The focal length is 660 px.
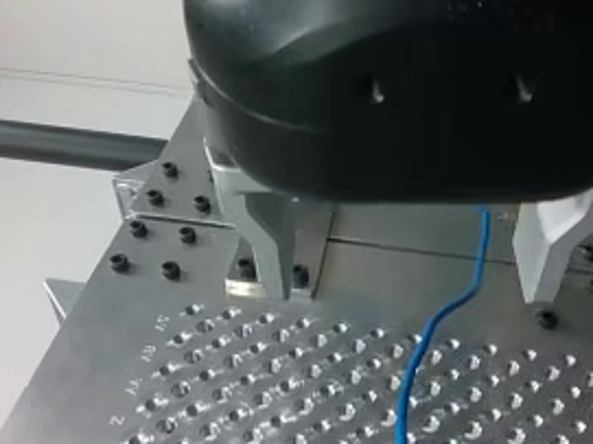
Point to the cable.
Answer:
[427,333]

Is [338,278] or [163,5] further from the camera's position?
[163,5]

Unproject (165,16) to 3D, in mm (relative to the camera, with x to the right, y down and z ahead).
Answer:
(-309, -488, 1647)

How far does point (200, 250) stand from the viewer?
39.8 cm

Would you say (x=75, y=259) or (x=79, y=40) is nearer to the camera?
(x=75, y=259)

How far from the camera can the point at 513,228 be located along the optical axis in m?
0.41

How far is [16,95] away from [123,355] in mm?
1649

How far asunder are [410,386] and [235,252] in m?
0.14

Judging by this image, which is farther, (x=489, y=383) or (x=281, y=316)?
(x=281, y=316)

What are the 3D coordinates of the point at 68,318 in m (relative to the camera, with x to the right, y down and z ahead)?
(-0.118, 0.051, 0.360)

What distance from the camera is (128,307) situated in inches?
14.41

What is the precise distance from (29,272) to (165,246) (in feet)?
3.52

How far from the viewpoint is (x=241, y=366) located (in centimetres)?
33.4

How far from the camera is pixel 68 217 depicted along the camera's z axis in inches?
58.32

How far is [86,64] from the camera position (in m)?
1.79

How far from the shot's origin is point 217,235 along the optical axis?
409 mm

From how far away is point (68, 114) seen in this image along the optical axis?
5.720 feet

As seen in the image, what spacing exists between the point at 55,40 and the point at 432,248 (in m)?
1.59
